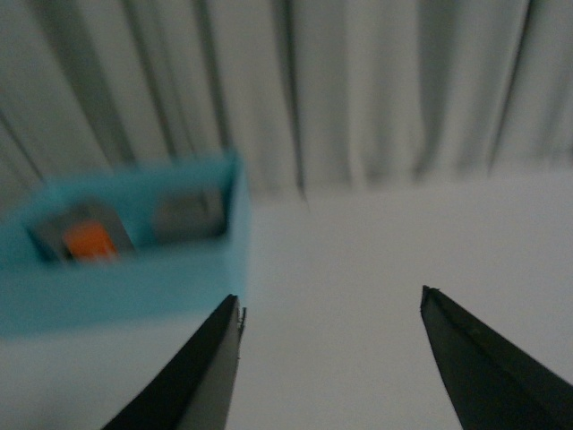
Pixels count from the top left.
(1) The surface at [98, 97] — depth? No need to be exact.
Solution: 53 cm
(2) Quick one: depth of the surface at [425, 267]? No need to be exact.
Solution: 44 cm
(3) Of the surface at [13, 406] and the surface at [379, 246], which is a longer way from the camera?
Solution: the surface at [379, 246]
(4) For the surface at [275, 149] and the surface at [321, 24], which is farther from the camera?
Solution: the surface at [275, 149]
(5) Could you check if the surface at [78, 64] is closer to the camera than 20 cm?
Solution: no
